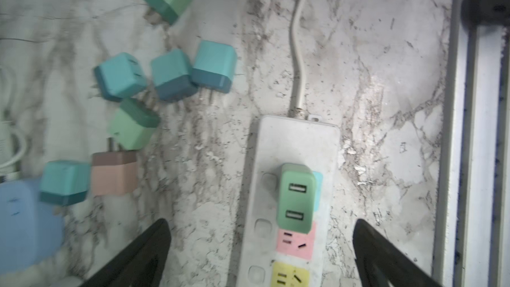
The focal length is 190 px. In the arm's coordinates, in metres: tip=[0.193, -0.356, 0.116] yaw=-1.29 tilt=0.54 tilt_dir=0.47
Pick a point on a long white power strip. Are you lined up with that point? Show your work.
Long white power strip: pixel (293, 140)
Where the gripper would land: (267, 184)
Offset right in the picture ≈ 0.025 m
Offset up in the picture ≈ 0.041 m
Picture right, in the arm's axes = (cos(yaw), sin(yaw)) = (cos(-1.29), sin(-1.29)) = (0.277, -0.961)
Picture up, in the arm's axes = (-sin(yaw), cos(yaw)) = (0.961, 0.277)
Move = offset right * picture right + offset up * picture up = 0.025 * (0.277, -0.961) + 0.041 * (0.961, 0.277) = (0.046, -0.013) m
New position = tip + move = (0.193, -0.356) + (0.046, -0.013) = (0.239, -0.369) m
Distance to move = sqrt(0.046^2 + (-0.013)^2) = 0.048 m
Lined up (within 0.02 m)? 0.048 >= 0.02, so no
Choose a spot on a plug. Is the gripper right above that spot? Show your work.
Plug: pixel (298, 181)
Where the gripper would land: (267, 184)
Offset right in the picture ≈ 0.025 m
Offset up in the picture ≈ 0.014 m
Picture right, in the arm's axes = (cos(yaw), sin(yaw)) = (cos(-1.29), sin(-1.29)) = (0.277, -0.961)
Picture up, in the arm's axes = (-sin(yaw), cos(yaw)) = (0.961, 0.277)
Move = offset right * picture right + offset up * picture up = 0.025 * (0.277, -0.961) + 0.014 * (0.961, 0.277) = (0.020, -0.020) m
New position = tip + move = (0.193, -0.356) + (0.020, -0.020) = (0.213, -0.376) m
Distance to move = sqrt(0.020^2 + (-0.020)^2) = 0.028 m
Lined up (within 0.02 m)? 0.028 >= 0.02, so no
